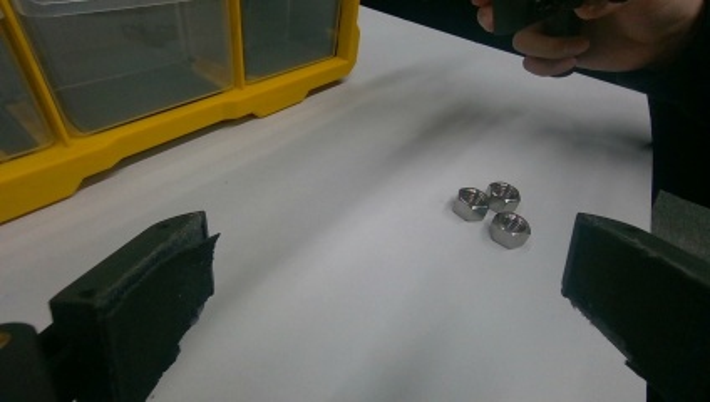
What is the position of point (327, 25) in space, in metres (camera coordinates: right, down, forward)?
(-0.025, -0.159, 0.328)

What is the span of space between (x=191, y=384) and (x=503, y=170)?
259 millimetres

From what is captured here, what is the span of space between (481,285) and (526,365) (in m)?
0.046

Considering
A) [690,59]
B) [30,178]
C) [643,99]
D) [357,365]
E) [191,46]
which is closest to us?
[357,365]

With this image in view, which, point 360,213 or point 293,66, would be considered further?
point 293,66

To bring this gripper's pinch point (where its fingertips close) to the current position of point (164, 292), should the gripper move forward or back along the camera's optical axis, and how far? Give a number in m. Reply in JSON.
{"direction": "back", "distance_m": 0.042}

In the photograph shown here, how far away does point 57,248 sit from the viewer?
0.182 metres

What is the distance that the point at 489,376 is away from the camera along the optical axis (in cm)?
16.5

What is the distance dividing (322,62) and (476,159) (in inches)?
6.59

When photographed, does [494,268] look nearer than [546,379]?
No

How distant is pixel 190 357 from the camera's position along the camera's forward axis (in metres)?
0.152

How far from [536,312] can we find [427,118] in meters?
0.206

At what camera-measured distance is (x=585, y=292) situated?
81 mm

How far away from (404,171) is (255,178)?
0.357 feet

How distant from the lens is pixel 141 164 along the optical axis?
9.32 inches

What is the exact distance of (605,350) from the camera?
0.182 metres

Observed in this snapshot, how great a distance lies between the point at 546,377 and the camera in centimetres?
16.8

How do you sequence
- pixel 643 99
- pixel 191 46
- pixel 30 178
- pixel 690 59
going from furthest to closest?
pixel 643 99
pixel 690 59
pixel 191 46
pixel 30 178

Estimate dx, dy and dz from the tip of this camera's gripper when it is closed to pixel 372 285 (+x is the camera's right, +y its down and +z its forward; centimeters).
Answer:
(0.0, 3.7, 8.0)

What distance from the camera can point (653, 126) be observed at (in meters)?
0.401

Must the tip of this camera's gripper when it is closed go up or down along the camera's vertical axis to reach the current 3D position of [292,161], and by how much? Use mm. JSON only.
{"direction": "up", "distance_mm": 36}

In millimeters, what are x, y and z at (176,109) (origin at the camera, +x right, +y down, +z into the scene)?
(-122, -63, 248)

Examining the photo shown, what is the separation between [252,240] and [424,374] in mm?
113

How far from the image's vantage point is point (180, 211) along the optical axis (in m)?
0.212

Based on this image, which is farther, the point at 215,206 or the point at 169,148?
the point at 169,148

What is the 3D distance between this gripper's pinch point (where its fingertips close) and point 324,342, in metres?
0.081

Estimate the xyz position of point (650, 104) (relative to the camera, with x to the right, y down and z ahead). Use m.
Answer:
(0.365, -0.119, 0.444)
